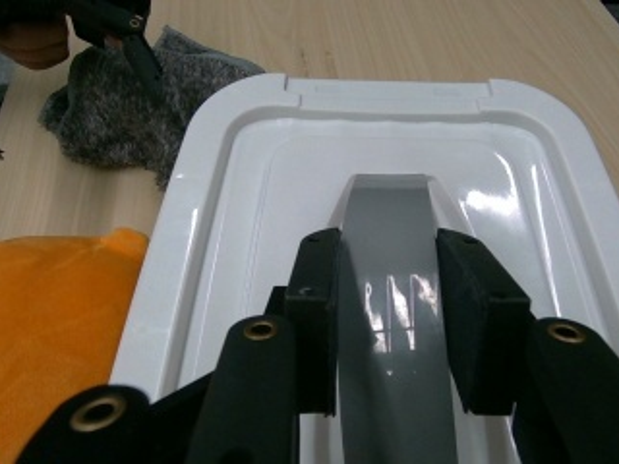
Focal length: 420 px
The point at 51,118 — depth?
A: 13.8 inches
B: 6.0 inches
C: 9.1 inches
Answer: A
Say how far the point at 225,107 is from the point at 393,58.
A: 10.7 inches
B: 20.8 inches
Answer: A
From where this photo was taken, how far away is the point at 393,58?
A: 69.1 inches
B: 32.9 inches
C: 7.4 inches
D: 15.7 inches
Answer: D
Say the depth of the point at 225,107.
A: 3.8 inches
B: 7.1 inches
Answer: B
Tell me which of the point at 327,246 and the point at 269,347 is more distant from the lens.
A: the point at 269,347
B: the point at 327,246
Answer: B
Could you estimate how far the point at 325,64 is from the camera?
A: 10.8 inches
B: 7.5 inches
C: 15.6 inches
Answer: C
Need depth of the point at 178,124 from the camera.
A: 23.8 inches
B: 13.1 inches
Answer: B
